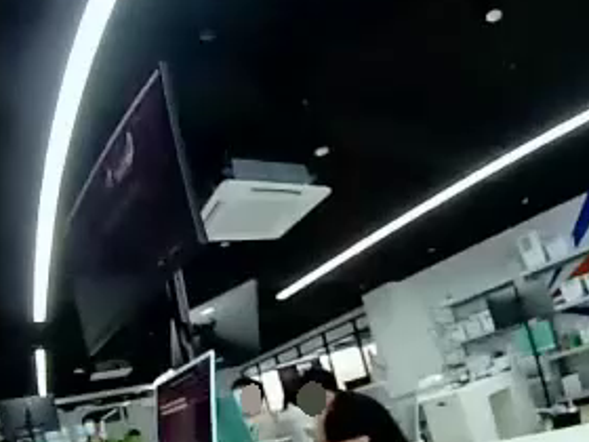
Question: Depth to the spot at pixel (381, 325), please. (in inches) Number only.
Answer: 214.9

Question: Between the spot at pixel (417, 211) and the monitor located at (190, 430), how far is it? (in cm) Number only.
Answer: 391.5

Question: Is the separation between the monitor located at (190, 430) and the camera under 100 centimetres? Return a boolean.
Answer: true

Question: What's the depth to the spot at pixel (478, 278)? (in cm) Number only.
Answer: 521.0

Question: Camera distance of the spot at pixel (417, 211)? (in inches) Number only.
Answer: 170.5

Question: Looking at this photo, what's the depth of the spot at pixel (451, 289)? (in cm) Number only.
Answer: 546.3

